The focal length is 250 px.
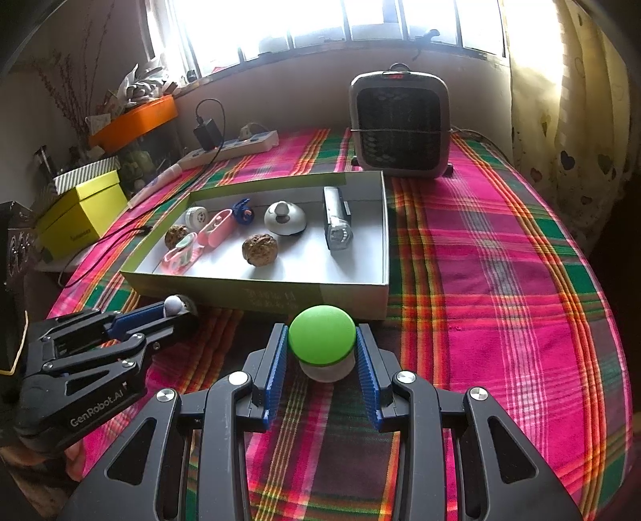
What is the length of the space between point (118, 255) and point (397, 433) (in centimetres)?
40.8

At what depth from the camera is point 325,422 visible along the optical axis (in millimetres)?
116

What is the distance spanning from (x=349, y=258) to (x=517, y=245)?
165mm

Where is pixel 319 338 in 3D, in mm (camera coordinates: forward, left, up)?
(114, 0, -33)

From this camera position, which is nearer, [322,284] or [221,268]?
[322,284]

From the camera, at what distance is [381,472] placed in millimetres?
90

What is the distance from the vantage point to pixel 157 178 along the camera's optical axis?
0.434 metres

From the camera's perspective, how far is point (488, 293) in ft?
0.492

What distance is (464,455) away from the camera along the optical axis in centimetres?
5.1

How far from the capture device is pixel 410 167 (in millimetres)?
257

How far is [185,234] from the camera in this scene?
0.240m

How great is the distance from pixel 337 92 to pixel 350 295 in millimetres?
549

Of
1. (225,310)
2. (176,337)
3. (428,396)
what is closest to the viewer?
(428,396)

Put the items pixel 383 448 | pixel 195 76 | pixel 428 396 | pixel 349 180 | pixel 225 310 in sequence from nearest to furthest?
1. pixel 428 396
2. pixel 383 448
3. pixel 225 310
4. pixel 349 180
5. pixel 195 76

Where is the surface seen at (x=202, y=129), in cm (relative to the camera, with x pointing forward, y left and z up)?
(43.6, 25.4, 30.7)

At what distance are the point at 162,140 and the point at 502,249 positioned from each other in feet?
2.546

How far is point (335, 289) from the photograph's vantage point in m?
0.137

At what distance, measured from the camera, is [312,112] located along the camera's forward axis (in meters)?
0.518

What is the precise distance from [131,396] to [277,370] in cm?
6.9

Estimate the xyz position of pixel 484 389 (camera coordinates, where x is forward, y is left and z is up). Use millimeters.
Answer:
(65, -59, -43)

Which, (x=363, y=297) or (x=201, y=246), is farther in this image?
(x=201, y=246)

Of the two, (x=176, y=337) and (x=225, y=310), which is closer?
(x=176, y=337)

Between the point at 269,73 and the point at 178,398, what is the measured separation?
0.667m
